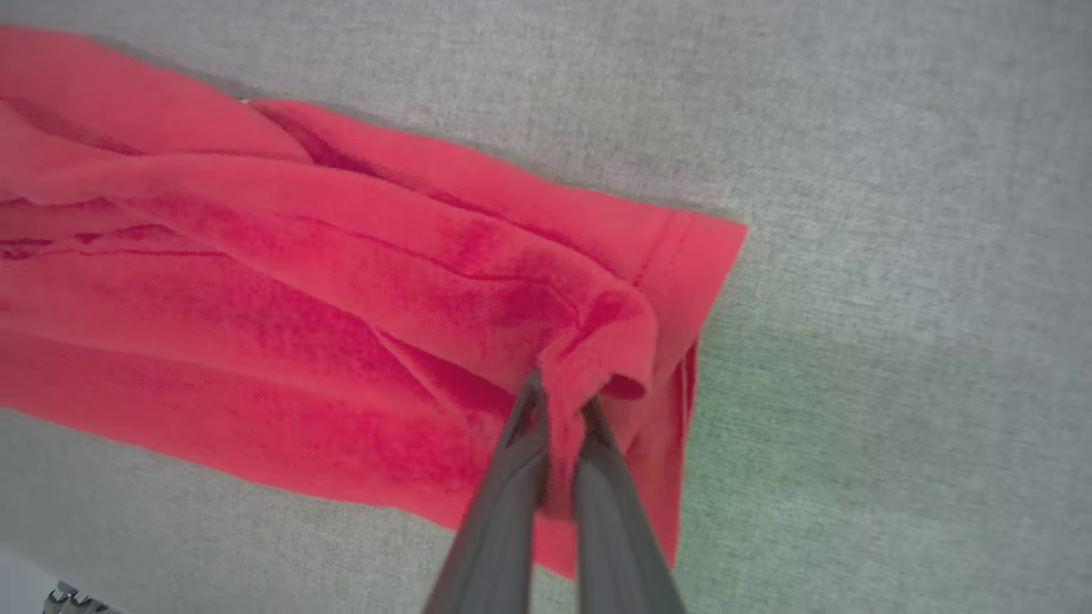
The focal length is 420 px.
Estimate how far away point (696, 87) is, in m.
0.12
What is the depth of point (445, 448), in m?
0.12
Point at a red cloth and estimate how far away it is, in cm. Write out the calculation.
Pixel: (297, 282)
Opposite edges: (281, 487), (383, 129)
Span in the image = √((383 - 281)² + (487 - 129)²) = 372 px
True span ≈ 11.8 cm
Distance from the camera = focal length × true span / span in the image = 420 × 11.8 / 372 = 13.3 cm
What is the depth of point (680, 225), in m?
0.11
